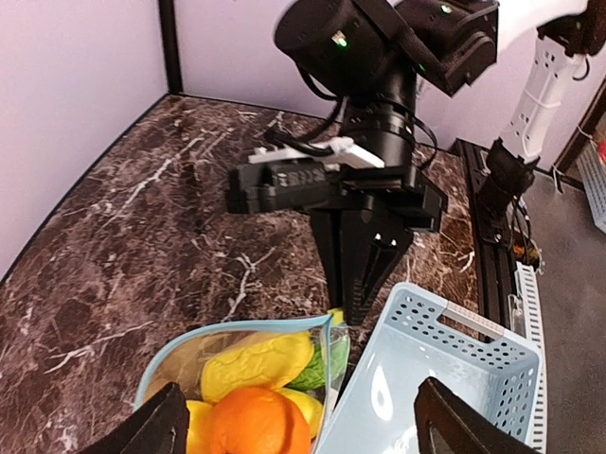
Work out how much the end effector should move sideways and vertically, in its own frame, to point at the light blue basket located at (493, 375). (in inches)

10.2 in right, 9.0 in down

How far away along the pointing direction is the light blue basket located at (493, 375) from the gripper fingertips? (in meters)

0.173 m

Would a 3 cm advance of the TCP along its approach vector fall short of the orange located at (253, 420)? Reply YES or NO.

YES

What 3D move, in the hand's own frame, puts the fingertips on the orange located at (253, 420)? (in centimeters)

3.0 cm left, 10.1 cm down, 5.5 cm forward

